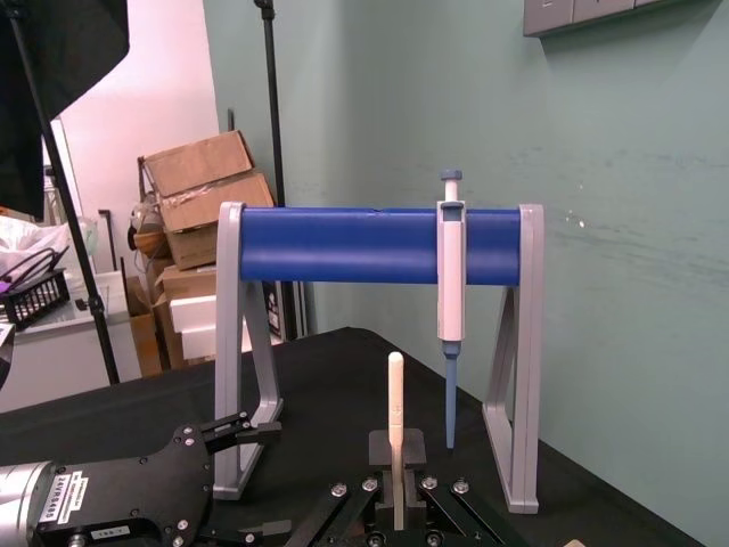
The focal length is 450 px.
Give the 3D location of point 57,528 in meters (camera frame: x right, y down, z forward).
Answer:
(-0.180, 0.143, 0.257)

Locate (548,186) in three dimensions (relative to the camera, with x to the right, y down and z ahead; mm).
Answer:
(305, -161, 760)

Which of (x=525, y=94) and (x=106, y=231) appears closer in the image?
(x=525, y=94)

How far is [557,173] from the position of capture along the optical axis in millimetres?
741

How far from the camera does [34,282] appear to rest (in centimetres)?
101.6

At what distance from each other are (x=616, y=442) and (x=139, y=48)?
248.1cm

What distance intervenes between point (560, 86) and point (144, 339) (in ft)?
6.170

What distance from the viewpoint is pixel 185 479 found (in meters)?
0.297

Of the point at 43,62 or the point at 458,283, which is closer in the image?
the point at 458,283

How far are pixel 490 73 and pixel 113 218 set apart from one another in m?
2.095

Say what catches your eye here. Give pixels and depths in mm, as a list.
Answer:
- pipette (452, 274): 378 mm

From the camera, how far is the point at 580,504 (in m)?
0.425

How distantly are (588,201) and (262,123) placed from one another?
149.2cm

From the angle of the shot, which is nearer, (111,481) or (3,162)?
(111,481)

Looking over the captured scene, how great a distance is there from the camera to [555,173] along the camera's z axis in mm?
745

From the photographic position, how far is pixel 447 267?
380mm

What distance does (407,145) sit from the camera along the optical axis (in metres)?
1.063

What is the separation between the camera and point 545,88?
2.399 ft
